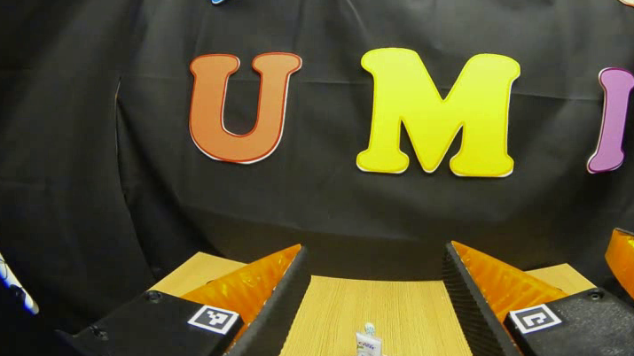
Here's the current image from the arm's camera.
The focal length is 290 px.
### what is distance of the spot at column 174, row 30 to the camera
In millimeters, please.
635 millimeters.

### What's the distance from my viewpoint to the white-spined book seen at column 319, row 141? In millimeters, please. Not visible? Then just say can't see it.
can't see it

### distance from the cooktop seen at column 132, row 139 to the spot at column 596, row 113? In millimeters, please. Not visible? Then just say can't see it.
can't see it

### Point to the wooden desktop, then give the depth in millimeters. Not visible? Then just say can't see it.
column 420, row 331, 475 millimeters

### I'd like to know the distance between the spot at column 503, row 176 and the spot at column 255, row 94. In millimeters, please.
606 millimeters.

### Where in the image do you see the black cloth wall, and how far from the camera (in millimeters)? Not visible? Then just say can't see it.
column 385, row 225, 620 millimeters

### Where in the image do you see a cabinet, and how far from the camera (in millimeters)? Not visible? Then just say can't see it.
can't see it

